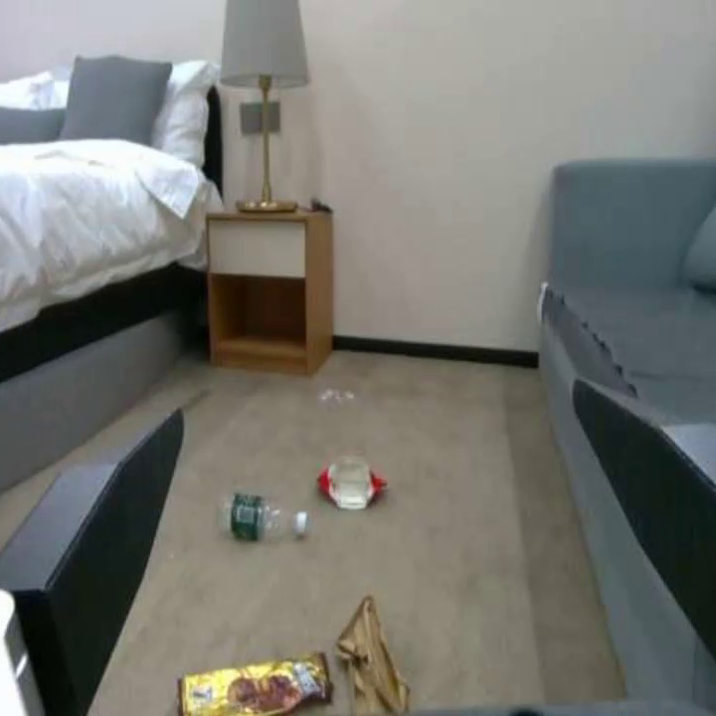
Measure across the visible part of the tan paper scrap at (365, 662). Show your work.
Physical span ≈ 6.8 cm
Endpoints: (344, 671), (388, 653)
Span in pixels = sqrt((388 - 344)^2 + (671 - 653)^2) = 48 px
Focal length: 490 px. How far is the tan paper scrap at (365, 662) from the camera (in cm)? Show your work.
Distance = focal length * physical span / span in pixels = 490 * 6.8 / 48 = 69.4 cm
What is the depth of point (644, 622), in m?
0.568
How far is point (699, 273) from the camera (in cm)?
137.7
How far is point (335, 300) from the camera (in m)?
2.050
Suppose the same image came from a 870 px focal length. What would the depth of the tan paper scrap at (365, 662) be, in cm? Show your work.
Distance = focal length * physical span / span in pixels = 870 * 6.8 / 48 = 123.2 cm
